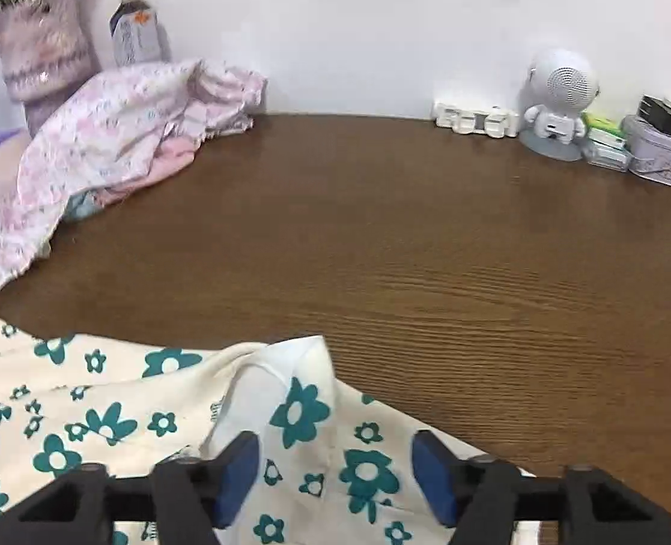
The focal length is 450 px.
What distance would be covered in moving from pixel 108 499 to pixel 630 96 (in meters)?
0.663

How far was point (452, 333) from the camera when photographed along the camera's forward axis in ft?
0.902

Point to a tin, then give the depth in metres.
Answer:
[664, 155], 0.438 metres

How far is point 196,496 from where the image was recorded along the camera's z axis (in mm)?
72

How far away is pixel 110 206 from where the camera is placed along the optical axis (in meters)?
0.408

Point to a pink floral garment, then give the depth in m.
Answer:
(121, 125), 0.433 m

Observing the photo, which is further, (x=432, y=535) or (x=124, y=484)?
(x=432, y=535)

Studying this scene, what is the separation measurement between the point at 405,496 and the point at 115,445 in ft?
0.463

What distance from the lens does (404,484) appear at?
181 mm

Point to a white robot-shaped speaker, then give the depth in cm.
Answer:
(562, 101), 45.1 cm

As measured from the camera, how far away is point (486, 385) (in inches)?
9.60

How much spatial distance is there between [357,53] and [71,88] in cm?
39.6

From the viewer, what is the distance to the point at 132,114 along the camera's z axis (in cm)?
44.2

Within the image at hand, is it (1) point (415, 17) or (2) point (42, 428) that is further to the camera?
(1) point (415, 17)

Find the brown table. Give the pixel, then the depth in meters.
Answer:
(457,263), 0.328 meters

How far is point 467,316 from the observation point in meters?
0.287

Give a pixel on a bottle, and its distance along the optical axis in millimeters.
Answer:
(136, 35), 472 millimeters

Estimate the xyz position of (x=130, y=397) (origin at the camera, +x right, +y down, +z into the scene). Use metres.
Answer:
(-0.110, 0.064, 0.216)

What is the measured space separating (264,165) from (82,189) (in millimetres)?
186

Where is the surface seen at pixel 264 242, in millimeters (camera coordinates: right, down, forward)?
(-56, -24, 351)

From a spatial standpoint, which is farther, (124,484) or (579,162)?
(579,162)

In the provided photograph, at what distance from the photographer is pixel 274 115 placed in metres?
0.567
